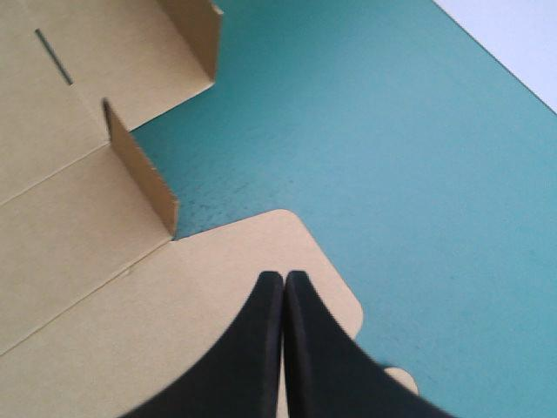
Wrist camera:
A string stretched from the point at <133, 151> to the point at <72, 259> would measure 0.103 metres.
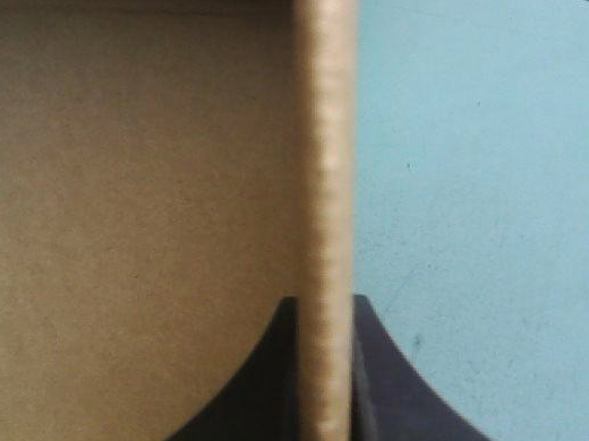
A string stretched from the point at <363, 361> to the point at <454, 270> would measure 0.367 metres.
